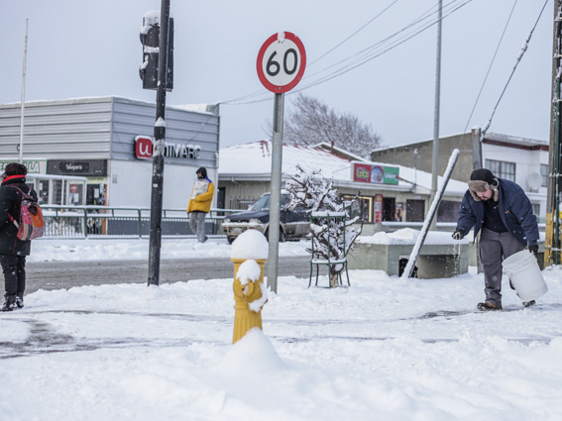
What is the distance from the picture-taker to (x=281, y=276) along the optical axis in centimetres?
1013

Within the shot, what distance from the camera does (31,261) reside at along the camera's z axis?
12815 mm

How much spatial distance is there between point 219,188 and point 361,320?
80.7 feet

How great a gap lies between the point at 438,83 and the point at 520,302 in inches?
702

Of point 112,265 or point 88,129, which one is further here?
point 88,129

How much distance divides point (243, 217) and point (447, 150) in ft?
96.4

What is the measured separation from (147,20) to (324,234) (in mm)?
3594

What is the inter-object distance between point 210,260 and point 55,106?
46.2 feet

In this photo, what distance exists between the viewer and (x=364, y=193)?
32799 millimetres

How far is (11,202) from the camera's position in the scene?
673 centimetres

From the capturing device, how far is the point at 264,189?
28.3m

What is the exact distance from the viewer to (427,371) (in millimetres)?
3953

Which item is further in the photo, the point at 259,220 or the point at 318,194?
the point at 259,220

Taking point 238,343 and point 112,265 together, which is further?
point 112,265

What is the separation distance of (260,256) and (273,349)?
580 millimetres

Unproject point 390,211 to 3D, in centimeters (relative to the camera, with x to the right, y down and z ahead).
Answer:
(625, 6, 3521)

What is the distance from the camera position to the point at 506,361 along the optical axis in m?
4.38

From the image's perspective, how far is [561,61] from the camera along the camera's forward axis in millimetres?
10864

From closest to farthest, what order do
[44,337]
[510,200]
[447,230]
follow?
[44,337] < [510,200] < [447,230]

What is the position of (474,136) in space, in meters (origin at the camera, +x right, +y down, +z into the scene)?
(3.22, -1.24, 10.23)

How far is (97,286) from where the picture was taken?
819cm

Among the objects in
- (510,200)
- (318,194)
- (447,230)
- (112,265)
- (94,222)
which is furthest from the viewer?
(447,230)

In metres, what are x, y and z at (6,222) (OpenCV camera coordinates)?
(-3.00, 0.13, 6.69)
